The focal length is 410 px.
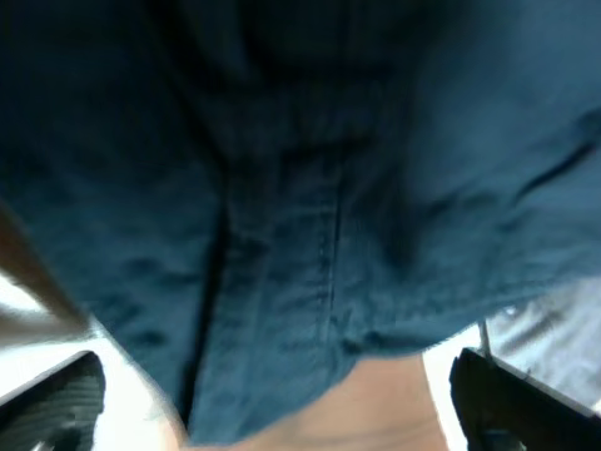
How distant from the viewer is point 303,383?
15.2 cm

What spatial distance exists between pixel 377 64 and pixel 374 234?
5.6 centimetres

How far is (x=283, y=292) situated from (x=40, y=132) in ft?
0.262

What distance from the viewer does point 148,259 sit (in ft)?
0.335

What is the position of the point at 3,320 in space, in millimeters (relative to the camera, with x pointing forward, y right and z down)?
(83, -64, 20)

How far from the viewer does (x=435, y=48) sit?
11.9 centimetres

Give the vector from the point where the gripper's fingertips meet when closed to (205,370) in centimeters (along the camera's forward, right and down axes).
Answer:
(3.0, -2.3, 1.1)

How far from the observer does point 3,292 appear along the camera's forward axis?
0.266 ft

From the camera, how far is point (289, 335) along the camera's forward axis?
0.138m

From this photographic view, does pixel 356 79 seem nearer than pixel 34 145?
No

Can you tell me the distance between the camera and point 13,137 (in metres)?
0.075

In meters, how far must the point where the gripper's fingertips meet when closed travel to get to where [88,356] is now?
0.041

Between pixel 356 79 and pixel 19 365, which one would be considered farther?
pixel 356 79

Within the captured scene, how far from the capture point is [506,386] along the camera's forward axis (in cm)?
7.7

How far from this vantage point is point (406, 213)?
14.5 centimetres

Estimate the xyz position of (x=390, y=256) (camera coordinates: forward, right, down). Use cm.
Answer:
(15.0, 3.2, 1.1)

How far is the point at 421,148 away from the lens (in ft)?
0.441

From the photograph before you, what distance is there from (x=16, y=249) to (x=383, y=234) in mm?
108

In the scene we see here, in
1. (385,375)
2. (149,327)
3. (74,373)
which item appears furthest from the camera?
(385,375)

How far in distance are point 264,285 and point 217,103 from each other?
5.5 cm

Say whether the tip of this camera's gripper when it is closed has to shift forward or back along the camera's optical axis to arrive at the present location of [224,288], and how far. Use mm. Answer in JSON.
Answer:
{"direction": "forward", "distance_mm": 22}

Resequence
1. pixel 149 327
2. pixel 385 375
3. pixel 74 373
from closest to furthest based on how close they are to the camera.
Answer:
pixel 74 373
pixel 149 327
pixel 385 375

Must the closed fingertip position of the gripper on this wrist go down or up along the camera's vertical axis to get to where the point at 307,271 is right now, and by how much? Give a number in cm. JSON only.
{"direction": "up", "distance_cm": 1.9}

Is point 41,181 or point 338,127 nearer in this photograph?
point 41,181

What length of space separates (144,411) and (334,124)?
0.101 m

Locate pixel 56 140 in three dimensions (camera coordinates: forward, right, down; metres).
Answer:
(0.081, -0.050, -0.017)

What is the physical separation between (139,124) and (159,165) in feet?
0.035
